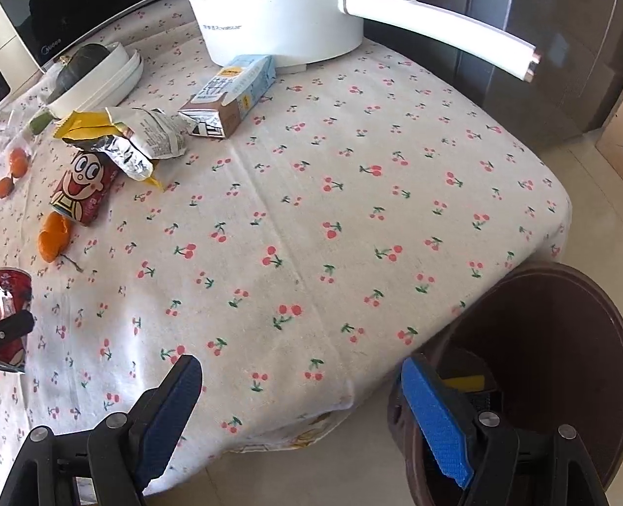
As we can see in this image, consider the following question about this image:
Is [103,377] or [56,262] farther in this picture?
[56,262]

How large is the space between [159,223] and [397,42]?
0.54 metres

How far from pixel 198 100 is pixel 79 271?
0.20 meters

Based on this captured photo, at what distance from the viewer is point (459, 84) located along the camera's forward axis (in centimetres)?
39.5

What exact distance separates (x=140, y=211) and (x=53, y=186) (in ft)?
0.69

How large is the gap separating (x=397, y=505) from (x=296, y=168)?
0.50 metres

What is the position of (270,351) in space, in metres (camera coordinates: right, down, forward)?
(-0.023, 0.056, 0.167)

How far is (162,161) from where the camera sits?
0.26 metres

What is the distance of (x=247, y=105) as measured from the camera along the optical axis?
0.28m

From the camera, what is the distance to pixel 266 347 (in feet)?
0.55

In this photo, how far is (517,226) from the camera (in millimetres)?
192

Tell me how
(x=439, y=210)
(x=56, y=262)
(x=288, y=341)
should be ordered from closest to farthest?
(x=288, y=341) < (x=439, y=210) < (x=56, y=262)

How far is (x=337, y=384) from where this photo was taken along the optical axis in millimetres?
159

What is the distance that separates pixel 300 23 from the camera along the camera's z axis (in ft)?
0.85

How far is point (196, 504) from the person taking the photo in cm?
36.0

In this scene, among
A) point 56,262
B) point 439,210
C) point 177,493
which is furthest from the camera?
point 177,493

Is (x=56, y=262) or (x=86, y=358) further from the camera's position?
(x=56, y=262)

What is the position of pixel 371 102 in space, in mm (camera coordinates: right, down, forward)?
(61, -153, 276)

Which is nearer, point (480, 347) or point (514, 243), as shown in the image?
point (514, 243)

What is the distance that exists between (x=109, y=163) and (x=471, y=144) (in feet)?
1.11

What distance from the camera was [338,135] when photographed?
9.92 inches

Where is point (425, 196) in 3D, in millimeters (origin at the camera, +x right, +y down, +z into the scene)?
(85, -43, 212)

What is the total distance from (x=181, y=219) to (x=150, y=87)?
289mm
